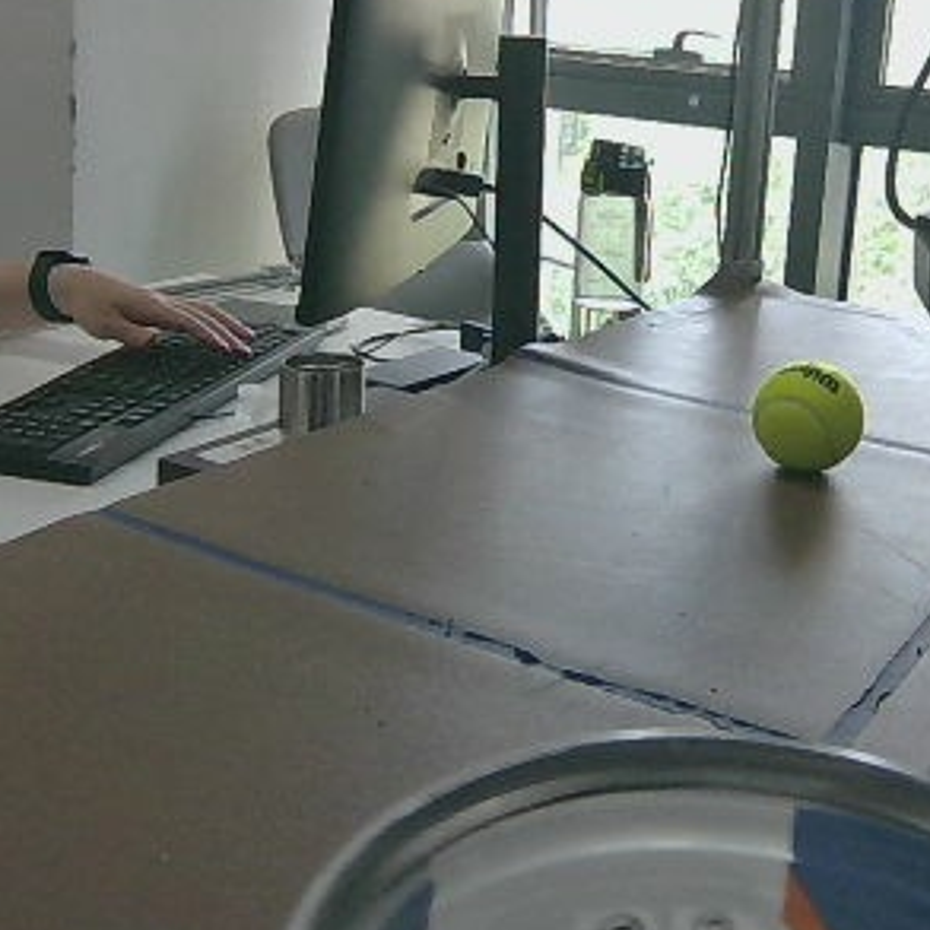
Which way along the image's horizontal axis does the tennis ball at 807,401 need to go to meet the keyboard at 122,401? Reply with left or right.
Left.
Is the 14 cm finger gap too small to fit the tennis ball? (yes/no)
No.
